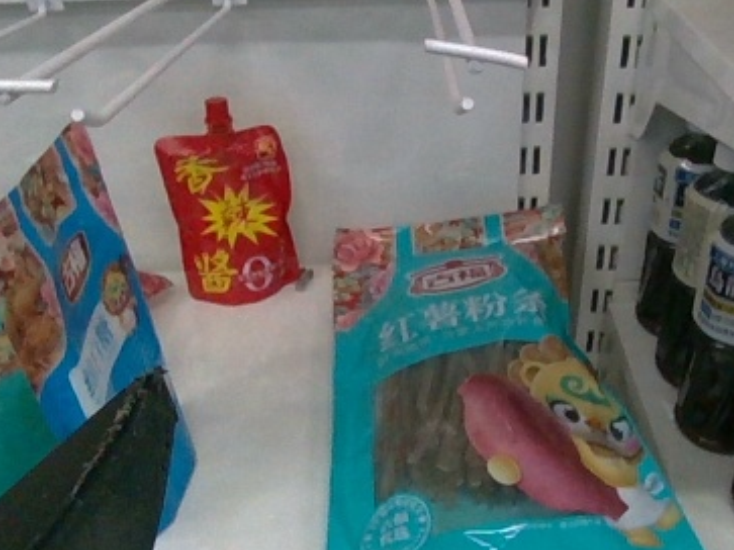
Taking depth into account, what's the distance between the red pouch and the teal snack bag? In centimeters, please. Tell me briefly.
Estimated: 29.0 cm.
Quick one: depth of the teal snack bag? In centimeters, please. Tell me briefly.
The teal snack bag sits about 47.8 cm away.
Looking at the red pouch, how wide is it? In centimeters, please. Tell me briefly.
That'd be about 9.4 cm.
